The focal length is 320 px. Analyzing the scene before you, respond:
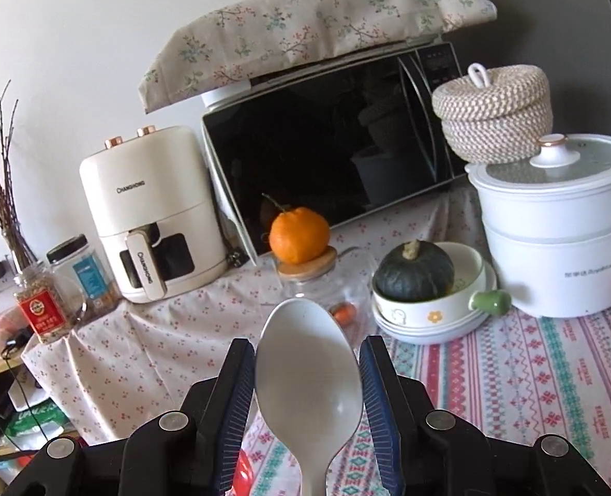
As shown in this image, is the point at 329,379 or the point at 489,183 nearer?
the point at 329,379

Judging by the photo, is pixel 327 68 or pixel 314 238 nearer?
pixel 314 238

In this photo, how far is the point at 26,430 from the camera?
64.1 cm

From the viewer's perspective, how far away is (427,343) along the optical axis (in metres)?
0.455

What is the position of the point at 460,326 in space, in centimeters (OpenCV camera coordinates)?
(18.6, 9.4, 43.1)

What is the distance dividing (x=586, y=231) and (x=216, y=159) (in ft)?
1.677

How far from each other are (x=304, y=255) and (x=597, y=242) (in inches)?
14.37

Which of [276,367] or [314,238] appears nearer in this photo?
[276,367]

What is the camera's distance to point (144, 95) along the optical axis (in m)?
0.463

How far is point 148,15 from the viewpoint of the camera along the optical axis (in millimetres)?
752

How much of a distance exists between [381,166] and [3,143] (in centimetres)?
91.9

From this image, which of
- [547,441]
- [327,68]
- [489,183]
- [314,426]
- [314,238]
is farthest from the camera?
[327,68]

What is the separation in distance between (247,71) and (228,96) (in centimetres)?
5.5

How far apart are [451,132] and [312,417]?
458 mm

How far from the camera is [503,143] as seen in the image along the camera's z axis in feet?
1.393

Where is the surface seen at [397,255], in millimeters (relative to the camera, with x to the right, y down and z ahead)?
(119, 10, 489)

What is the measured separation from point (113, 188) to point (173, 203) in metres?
0.114

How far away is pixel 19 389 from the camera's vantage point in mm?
687

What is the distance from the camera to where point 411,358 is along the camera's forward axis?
460 mm

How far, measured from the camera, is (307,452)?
0.336 feet

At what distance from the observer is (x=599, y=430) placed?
0.809 feet

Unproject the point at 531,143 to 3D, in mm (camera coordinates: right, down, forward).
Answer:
(289, -133, 418)

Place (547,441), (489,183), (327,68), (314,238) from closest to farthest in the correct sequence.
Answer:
1. (547,441)
2. (489,183)
3. (314,238)
4. (327,68)
